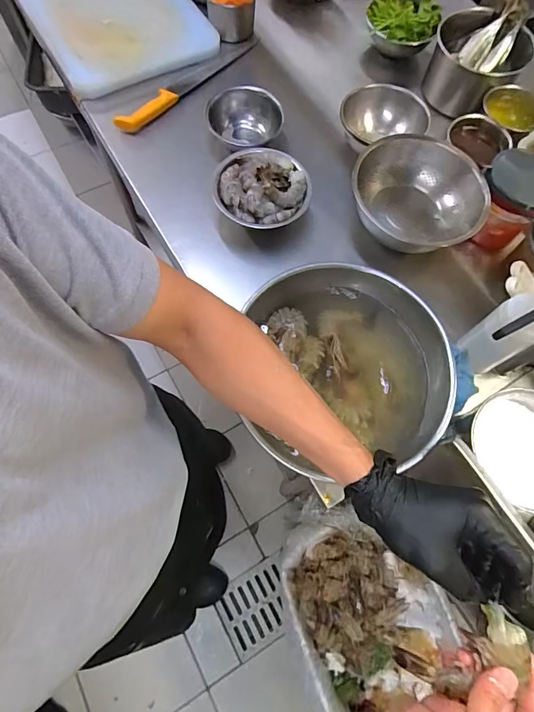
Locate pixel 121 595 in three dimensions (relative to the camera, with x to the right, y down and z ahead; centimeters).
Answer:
(-13.5, 22.0, 40.2)

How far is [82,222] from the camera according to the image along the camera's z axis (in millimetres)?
293

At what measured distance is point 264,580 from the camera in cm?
135.5

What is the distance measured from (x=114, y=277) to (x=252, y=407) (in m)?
0.171

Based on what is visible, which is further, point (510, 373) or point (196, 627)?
point (196, 627)

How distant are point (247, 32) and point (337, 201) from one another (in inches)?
22.80

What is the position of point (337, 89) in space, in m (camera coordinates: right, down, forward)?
(0.181, -0.682, 1.030)

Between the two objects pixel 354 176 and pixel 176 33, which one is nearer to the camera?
pixel 354 176

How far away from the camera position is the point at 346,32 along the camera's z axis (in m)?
0.980

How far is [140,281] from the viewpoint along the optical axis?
333 mm

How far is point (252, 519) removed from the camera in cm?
141.5

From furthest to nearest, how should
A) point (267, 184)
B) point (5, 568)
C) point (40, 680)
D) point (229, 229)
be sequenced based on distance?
point (229, 229) > point (267, 184) > point (40, 680) > point (5, 568)

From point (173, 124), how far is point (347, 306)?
52.8cm

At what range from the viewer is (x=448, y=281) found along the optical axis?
0.776 m

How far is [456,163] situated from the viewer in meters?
0.731

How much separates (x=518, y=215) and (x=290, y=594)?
849 millimetres

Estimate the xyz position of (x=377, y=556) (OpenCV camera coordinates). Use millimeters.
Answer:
(237, 427, 928)

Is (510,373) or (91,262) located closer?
(91,262)

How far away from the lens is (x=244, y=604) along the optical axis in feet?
4.385

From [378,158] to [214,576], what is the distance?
47.89 inches

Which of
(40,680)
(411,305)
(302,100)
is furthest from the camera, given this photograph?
(302,100)

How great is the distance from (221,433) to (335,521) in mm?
644

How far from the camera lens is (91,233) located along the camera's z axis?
298 millimetres
